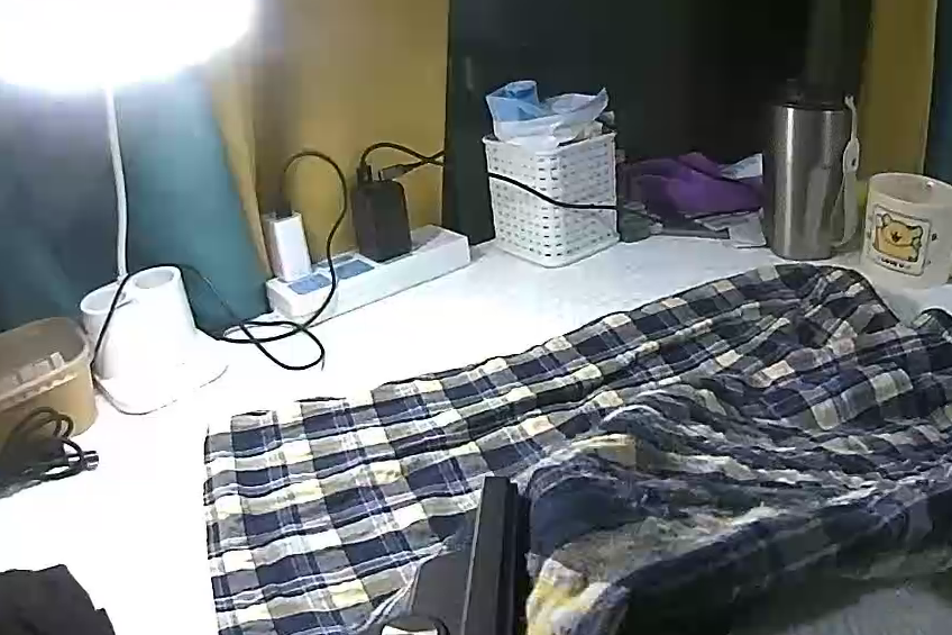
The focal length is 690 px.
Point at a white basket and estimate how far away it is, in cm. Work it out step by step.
Location: (532, 227)
Opposite edges: (492, 202), (615, 197)
Apparent span = √((615 − 492)² + (202 − 197)²) = 123 px
Real span ≈ 11.9 cm
Distance = focal length × real span ÷ apparent span = 690 × 11.9 ÷ 123 = 66.8 cm
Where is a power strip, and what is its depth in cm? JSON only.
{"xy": [438, 253], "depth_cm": 63.9}
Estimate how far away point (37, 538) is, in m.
0.324
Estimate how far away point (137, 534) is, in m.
0.339
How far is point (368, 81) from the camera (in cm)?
56.9
